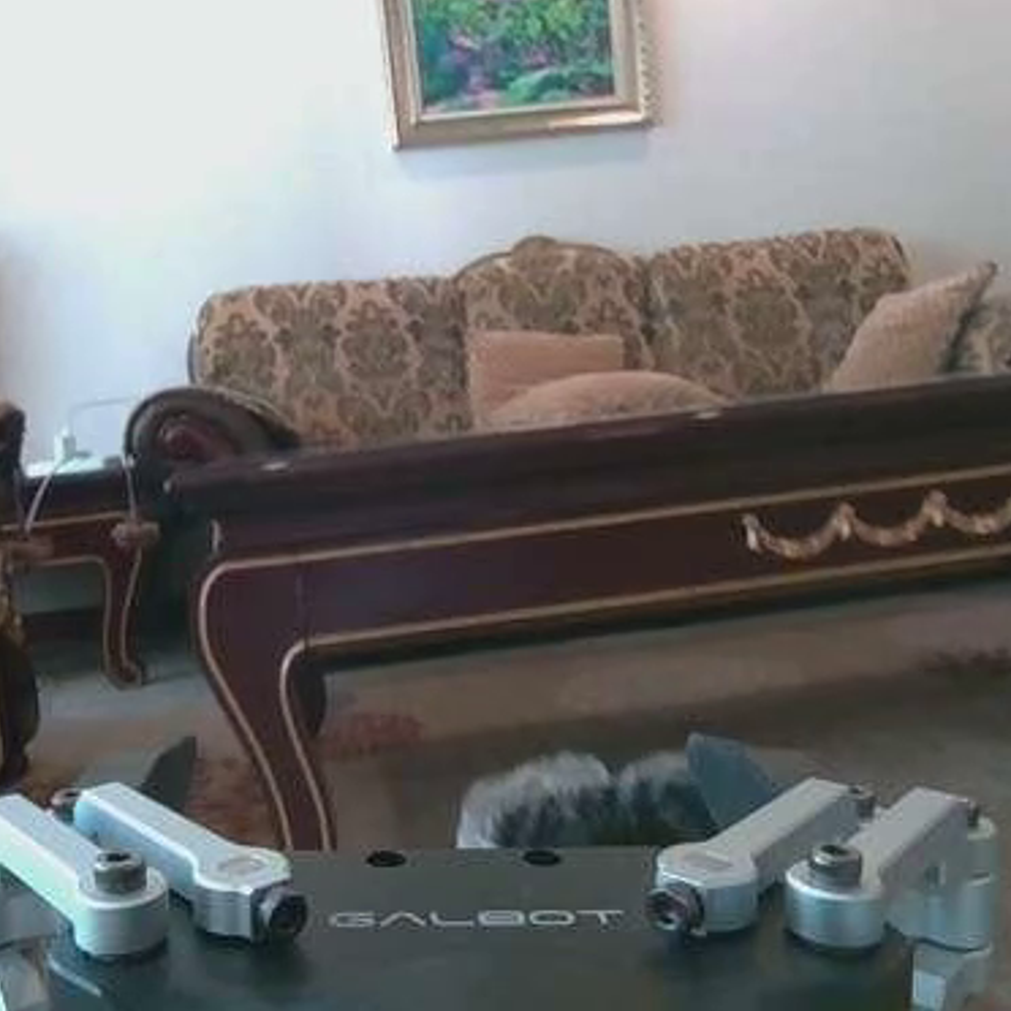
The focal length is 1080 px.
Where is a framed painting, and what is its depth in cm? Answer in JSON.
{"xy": [517, 23], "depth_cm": 327.5}
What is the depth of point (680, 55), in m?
3.330
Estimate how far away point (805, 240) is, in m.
3.118
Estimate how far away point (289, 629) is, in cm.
116.4
